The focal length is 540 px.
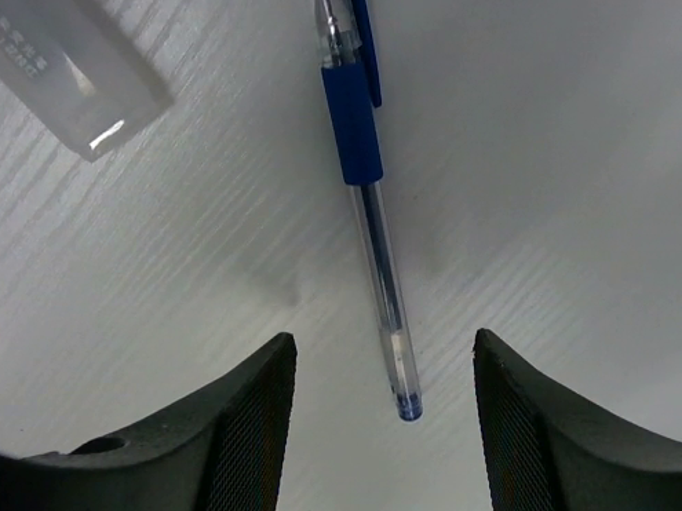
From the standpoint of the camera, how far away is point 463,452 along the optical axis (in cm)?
19.3

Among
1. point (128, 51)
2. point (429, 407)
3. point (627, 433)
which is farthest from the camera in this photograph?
point (429, 407)

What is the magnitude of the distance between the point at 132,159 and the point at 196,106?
0.070ft

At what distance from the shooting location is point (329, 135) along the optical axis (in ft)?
0.460

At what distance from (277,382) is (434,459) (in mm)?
95

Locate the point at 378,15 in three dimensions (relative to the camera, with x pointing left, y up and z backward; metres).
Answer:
(-0.009, 0.056, -0.128)

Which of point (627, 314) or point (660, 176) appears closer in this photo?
point (660, 176)

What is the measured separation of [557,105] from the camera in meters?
0.139

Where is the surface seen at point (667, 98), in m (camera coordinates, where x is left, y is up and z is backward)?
(-0.088, 0.043, -0.139)

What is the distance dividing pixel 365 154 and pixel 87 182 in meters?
0.071

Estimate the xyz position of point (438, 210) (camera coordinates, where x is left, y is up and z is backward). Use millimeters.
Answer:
(-28, 13, -151)

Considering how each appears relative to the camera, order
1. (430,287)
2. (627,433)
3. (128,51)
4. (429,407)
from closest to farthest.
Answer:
1. (627,433)
2. (128,51)
3. (430,287)
4. (429,407)

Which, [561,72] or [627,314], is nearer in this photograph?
[561,72]

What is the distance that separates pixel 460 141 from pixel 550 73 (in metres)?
0.028

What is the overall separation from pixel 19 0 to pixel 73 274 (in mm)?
68

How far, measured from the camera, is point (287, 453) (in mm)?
188

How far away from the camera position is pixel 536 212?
0.152 metres

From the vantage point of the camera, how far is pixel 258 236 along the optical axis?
0.497ft

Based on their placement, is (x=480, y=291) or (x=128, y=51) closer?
(x=128, y=51)

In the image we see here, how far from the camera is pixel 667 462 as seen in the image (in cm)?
5.8

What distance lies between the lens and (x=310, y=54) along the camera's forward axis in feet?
0.432

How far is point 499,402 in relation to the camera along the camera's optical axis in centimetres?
10.7

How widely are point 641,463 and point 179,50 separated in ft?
0.408
